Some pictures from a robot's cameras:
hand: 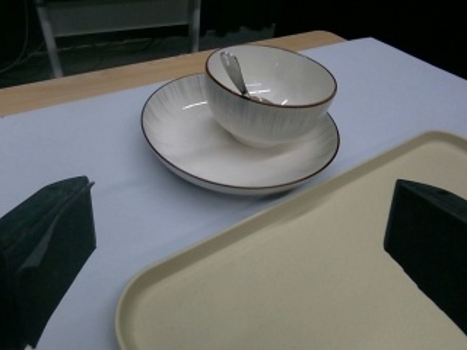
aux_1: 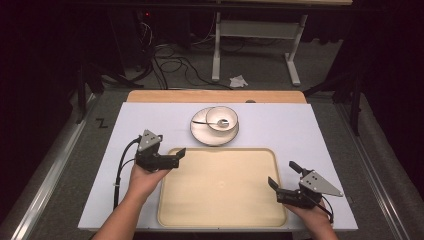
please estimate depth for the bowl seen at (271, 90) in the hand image 32.3 cm
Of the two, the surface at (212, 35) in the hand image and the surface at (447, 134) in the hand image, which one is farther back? the surface at (212, 35) in the hand image
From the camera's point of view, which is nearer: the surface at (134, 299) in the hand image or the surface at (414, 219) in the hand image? the surface at (414, 219) in the hand image
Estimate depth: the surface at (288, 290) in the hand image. 21.0 cm
